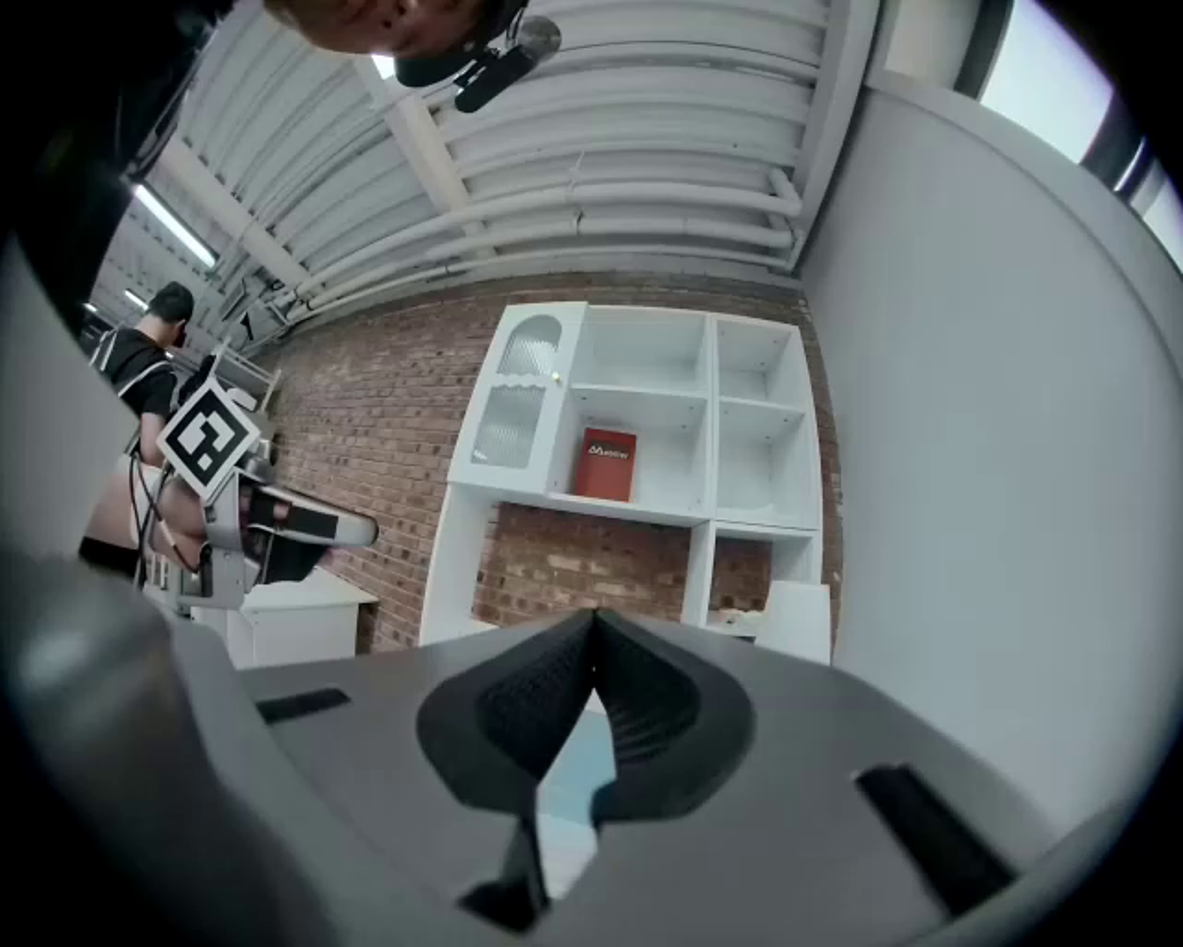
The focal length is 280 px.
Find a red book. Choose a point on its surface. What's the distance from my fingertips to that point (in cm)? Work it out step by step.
Where the fingertips would meet: at (579, 603), depth ≈ 10.7 cm
Red book: at (610, 452), depth ≈ 88.6 cm
Forward = object depth − fingertip depth = 88.6 − 10.7 = 77.9 cm
Right of the fingertips ≈ 5.2 cm
Down from the fingertips ≈ -11.5 cm
Straight-line distance = √(forward² + right² + down²) = √(77.9² + 5.2² + (-11.5)²) = 78.9 cm
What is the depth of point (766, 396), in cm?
95.4
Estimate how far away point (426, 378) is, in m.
1.32
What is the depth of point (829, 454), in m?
0.94
